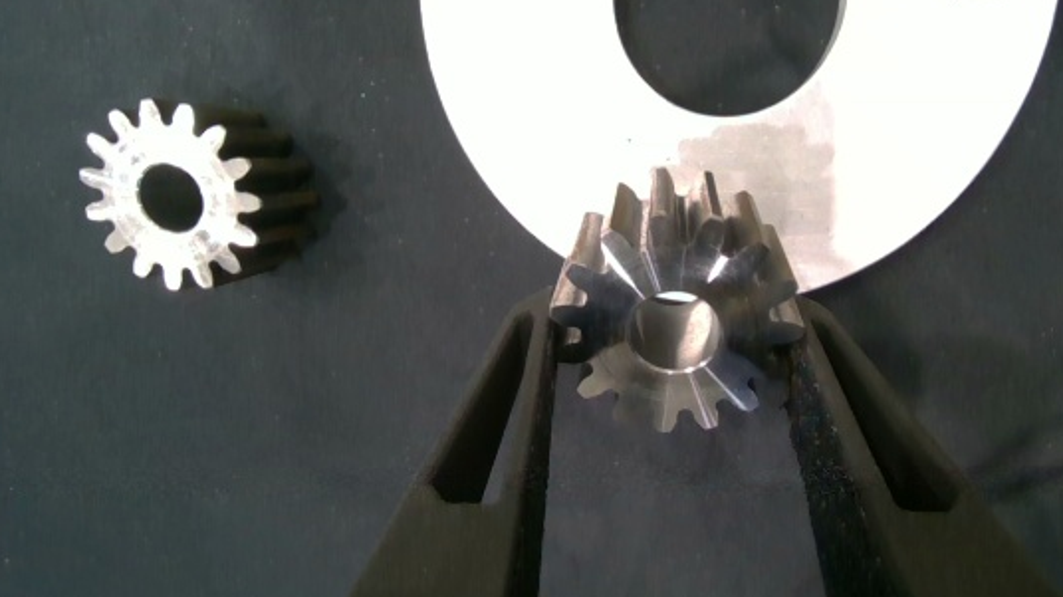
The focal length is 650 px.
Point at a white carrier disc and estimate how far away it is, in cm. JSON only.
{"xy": [534, 96], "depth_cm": 15.0}
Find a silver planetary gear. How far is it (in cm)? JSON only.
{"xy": [671, 324], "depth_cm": 11.4}
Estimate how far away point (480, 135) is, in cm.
15.3
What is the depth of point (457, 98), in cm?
15.1
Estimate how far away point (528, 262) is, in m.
0.166
